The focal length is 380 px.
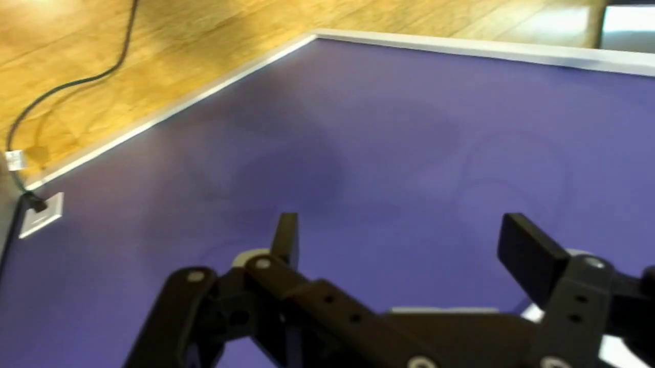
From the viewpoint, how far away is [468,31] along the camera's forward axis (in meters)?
1.63

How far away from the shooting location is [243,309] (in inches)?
4.48

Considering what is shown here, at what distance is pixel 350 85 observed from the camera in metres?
0.82

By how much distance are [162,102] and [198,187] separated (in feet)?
1.79

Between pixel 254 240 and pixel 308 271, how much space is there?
0.349 ft

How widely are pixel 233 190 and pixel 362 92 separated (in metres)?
0.34

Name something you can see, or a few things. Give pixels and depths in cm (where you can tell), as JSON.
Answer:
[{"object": "wall outlet", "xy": [43, 214], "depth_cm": 75.9}, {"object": "plugged-in cable", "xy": [77, 82]}]

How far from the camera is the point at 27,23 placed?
86.7 cm

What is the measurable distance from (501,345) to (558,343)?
0.043 feet

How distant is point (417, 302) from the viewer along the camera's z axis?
344 mm

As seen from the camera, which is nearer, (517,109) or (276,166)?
(517,109)

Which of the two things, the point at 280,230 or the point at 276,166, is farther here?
the point at 276,166

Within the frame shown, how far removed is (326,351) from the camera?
8.5 cm

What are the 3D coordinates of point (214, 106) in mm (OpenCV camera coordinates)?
(-304, -210, 990)

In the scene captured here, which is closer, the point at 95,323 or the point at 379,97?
the point at 95,323

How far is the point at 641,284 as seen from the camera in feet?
0.36

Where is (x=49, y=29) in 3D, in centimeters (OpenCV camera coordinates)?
(-66.4, -37.0, 89.2)

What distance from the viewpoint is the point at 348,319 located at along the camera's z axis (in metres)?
0.09
